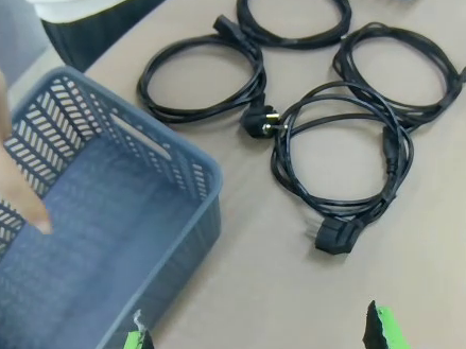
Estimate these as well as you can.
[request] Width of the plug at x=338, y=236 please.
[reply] around 4.1 centimetres
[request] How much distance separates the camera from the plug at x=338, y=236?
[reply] around 37.4 centimetres
